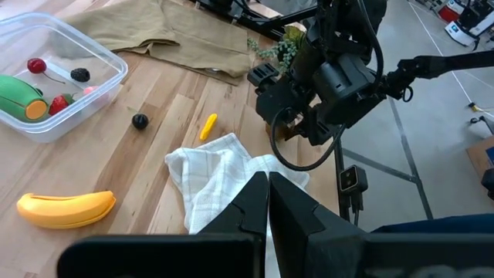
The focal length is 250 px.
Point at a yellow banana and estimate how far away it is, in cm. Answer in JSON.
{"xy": [54, 212], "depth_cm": 27.8}
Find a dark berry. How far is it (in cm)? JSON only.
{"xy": [79, 73], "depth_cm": 40.0}
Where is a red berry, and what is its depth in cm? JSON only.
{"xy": [36, 65], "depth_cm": 37.9}
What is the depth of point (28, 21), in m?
0.373
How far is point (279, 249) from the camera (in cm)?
8.4
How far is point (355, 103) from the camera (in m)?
0.308
